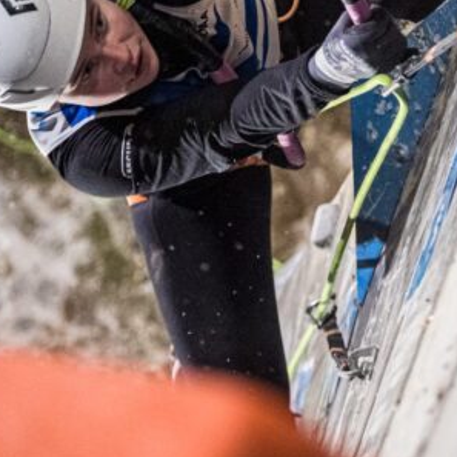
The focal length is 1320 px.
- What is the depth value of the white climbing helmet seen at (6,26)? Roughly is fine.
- About 1.8 meters.
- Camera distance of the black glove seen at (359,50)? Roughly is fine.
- About 1.7 meters.
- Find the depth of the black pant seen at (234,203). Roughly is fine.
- About 2.2 meters.
